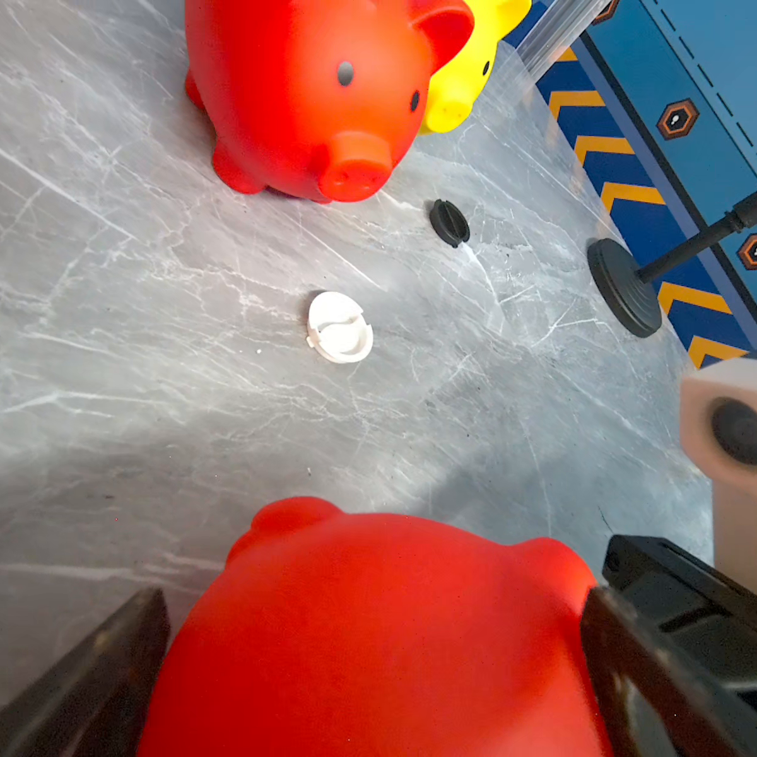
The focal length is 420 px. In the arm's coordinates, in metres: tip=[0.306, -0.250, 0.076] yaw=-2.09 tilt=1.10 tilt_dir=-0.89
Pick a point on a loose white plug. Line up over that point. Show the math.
Loose white plug: at (339, 328)
Where the gripper would land: (378, 612)
Gap right in the picture ≈ 0.021 m, ignoring height (the point only appears left of the landing spot because of the viewpoint)
Gap up in the picture ≈ 0.116 m
Picture right, in the arm's axes = (cos(yaw), sin(yaw)) = (cos(-2.09), sin(-2.09)) = (-0.496, -0.868)
Picture up, in the arm's axes = (-sin(yaw), cos(yaw)) = (0.868, -0.496)
Move = gap right · picture right + gap up · picture up = 0.021 · (-0.496, -0.868) + 0.116 · (0.868, -0.496) = (0.090, -0.076) m
Target = tip + move = (0.306, -0.250) + (0.090, -0.076) = (0.396, -0.326) m
Length of the move = √(0.090² + (-0.076)²) = 0.118 m
Lined up before the move (within 0.02 m)? 0.118 ≥ 0.02, so no
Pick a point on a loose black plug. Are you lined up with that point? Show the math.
Loose black plug: at (450, 223)
Where the gripper would land: (378, 612)
Gap right in the picture ≈ 0.109 m
Gap up in the picture ≈ 0.237 m
Picture right, in the arm's axes = (cos(yaw), sin(yaw)) = (cos(-2.09), sin(-2.09)) = (-0.496, -0.868)
Picture up, in the arm's axes = (-sin(yaw), cos(yaw)) = (0.868, -0.496)
Move = gap right · picture right + gap up · picture up = 0.109 · (-0.496, -0.868) + 0.237 · (0.868, -0.496) = (0.152, -0.212) m
Target = tip + move = (0.306, -0.250) + (0.152, -0.212) = (0.458, -0.462) m
Length of the move = √(0.152² + (-0.212)²) = 0.261 m
Lined up (within 0.02 m)? 0.261 ≥ 0.02, so no
